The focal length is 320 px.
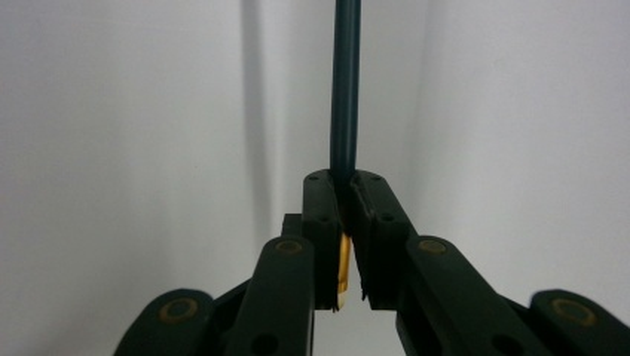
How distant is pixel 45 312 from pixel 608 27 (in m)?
0.299

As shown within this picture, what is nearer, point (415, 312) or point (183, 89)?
point (415, 312)

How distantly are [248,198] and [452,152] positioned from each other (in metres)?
0.103

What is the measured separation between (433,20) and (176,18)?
0.352 feet

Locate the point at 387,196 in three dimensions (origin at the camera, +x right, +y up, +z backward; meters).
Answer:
(0.019, -0.005, -0.083)

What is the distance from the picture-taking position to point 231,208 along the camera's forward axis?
0.144 metres

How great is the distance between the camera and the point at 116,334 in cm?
14.7

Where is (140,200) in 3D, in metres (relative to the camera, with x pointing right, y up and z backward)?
(-0.073, -0.010, -0.135)

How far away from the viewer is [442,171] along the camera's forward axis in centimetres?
16.3

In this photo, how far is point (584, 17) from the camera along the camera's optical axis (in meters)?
0.159

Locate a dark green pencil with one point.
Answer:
[345, 89]

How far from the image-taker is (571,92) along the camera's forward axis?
0.169 meters

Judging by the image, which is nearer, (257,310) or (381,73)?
(257,310)

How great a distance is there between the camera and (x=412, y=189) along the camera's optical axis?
16.2 centimetres

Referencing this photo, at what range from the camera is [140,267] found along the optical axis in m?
0.142

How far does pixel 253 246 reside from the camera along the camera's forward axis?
0.496ft

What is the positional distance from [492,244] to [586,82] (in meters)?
0.099

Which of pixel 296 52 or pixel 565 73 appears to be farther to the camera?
pixel 565 73
